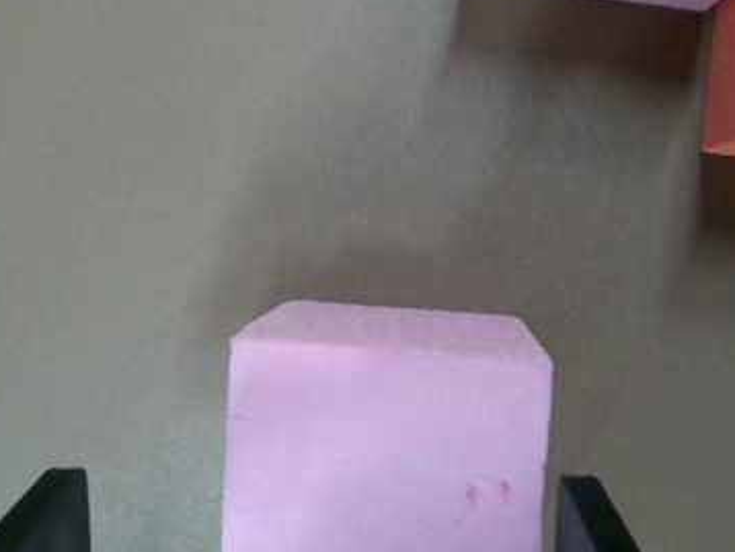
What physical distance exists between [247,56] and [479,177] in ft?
0.227

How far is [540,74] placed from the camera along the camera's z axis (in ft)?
0.659

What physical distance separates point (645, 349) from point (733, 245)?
0.035 meters

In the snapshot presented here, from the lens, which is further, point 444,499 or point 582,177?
point 582,177

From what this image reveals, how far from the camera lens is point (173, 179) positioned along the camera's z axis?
0.212 m

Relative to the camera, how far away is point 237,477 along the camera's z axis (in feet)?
0.499

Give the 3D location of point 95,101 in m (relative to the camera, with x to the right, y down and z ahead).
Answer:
(-0.074, -0.047, 0.213)

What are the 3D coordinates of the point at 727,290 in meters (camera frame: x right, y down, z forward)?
(0.091, 0.004, 0.200)

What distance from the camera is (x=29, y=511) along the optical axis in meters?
0.135

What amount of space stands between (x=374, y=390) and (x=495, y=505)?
3.0cm

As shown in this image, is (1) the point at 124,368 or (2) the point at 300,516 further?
(1) the point at 124,368

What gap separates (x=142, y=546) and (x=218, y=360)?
0.181 feet

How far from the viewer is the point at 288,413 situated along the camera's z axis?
15.0 cm

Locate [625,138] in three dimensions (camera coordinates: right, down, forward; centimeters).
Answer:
(6.6, -3.5, 20.0)

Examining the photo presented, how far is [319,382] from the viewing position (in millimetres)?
150

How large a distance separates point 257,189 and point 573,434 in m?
0.104

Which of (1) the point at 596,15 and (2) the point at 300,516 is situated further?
(1) the point at 596,15

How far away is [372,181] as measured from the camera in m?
0.207

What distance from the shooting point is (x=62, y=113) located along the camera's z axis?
0.702ft

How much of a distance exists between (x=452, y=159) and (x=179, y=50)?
79 mm

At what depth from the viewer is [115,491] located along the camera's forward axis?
0.722 feet
